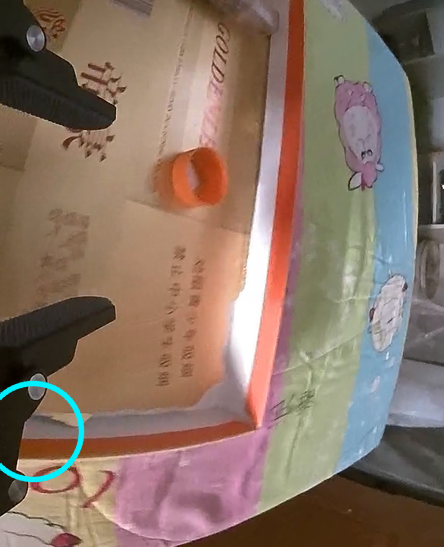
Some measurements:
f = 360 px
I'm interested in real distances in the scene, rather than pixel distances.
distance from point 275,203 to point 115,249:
4in.
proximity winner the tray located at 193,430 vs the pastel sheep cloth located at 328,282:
The tray.
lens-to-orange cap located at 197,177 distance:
7in.
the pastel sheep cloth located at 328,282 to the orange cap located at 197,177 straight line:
6in.
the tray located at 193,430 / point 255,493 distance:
5in.
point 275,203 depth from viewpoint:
8in.
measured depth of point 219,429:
7in.
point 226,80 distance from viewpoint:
8in.
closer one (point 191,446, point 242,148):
Point 191,446.
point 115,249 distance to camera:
6in.
